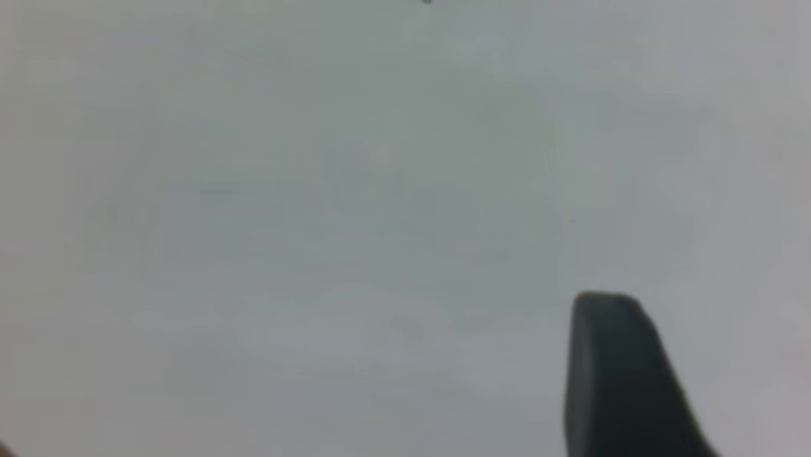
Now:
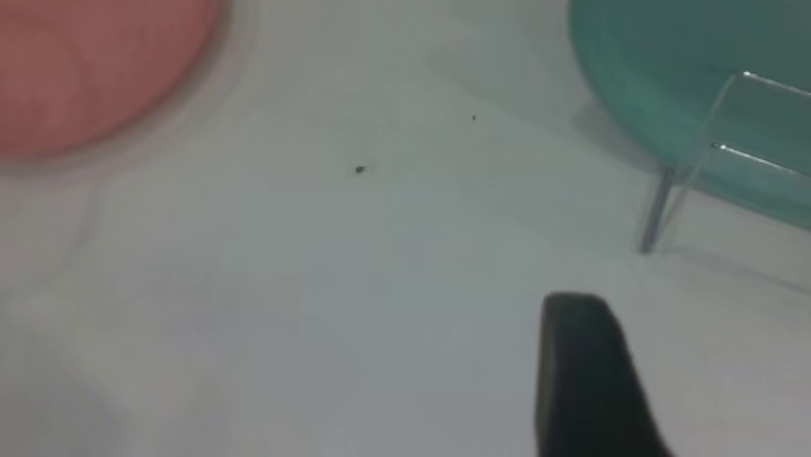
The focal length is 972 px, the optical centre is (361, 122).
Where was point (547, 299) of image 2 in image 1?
[198, 25]
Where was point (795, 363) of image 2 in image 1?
[402, 34]
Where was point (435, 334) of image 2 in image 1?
[102, 72]
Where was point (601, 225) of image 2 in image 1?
out of view
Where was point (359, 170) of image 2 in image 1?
out of view
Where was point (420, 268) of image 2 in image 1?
[78, 23]
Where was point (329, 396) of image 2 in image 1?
[9, 141]
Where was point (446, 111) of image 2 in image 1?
out of view
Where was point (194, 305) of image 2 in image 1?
out of view
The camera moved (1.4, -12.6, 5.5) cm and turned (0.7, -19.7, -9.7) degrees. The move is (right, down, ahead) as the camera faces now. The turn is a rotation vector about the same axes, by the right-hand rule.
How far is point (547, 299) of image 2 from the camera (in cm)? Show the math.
Same point in image 1: (198, 25)
Lens distortion: small
Corrected for the turn = (198, 25) rotated by (-0.7, 19.7, 9.7) degrees = (552, 39)
Shift in y = 39 − 299 = -260 px
Pixels from centre = 39 − 122 = -83 px
Depth = (focal length × move down − pixels from centre × move ahead) / shift = (972 × (-12.6) − (-83) × 5.5) / (-260) = (-12247.2 − (-456.5)) / (-260) = -11790.7 / (-260) = 45.3 cm
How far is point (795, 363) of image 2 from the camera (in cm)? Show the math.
Same point in image 1: (402, 34)
Lens distortion: small
Corrected for the turn = (402, 34) rotated by (-0.7, 19.7, 9.7) degrees = (769, 78)
Shift in y = 78 − 363 = -285 px
Pixels from centre = 78 − 122 = -44 px
Depth = (focal length × move down − pixels from centre × move ahead) / shift = (972 × (-12.6) − (-44) × 5.5) / (-285) = (-12247.2 − (-242)) / (-285) = -12005.2 / (-285) = 42.1 cm
